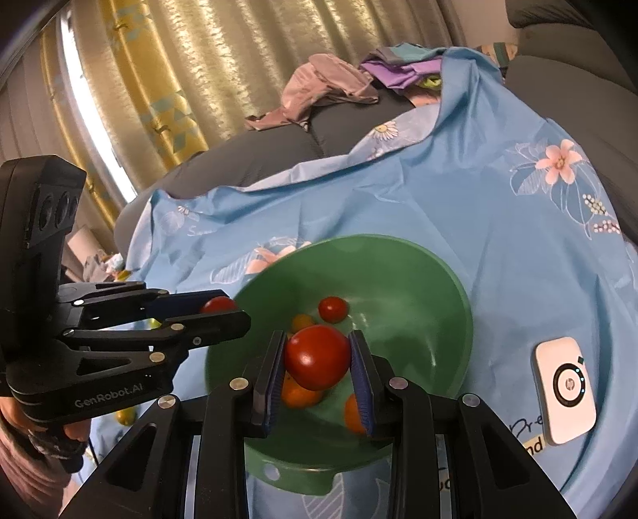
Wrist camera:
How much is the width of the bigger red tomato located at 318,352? 30 millimeters
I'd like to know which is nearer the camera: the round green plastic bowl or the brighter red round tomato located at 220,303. the brighter red round tomato
